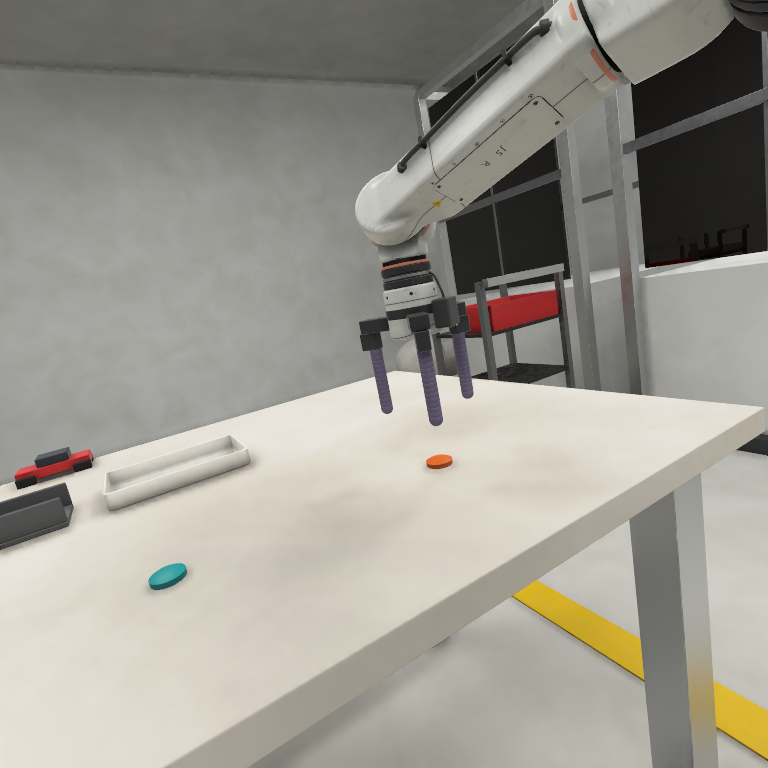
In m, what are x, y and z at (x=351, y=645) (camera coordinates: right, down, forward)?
(-0.023, 0.189, 0.335)

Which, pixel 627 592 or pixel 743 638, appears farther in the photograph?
pixel 627 592

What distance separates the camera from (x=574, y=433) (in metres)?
0.652

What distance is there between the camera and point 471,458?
2.080 feet

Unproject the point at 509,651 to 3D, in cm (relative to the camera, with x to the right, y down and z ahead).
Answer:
(37.0, 78.9, 136.9)

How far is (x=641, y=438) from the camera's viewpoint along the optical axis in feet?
1.943

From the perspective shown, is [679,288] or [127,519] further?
[679,288]

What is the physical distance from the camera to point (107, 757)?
283 mm

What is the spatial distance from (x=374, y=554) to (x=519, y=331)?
3201mm

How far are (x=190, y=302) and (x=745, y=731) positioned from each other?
530.6cm

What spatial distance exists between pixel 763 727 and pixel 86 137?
6040 mm

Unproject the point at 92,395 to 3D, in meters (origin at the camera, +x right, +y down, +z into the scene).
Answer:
(-2.971, 0.117, 4.728)

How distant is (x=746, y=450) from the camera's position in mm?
2278

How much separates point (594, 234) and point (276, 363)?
4028mm

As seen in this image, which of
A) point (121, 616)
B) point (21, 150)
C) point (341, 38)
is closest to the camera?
point (121, 616)

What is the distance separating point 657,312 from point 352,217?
4.329 metres

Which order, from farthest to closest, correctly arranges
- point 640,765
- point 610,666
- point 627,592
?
1. point 627,592
2. point 610,666
3. point 640,765

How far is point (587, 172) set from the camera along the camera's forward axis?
5.229 m

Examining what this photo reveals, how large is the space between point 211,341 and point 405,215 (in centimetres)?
513.5

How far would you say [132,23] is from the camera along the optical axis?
13.093 feet

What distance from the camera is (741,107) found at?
1.962 metres

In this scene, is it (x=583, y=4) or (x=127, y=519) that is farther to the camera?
(x=127, y=519)

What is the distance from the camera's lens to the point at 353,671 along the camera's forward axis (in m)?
0.329
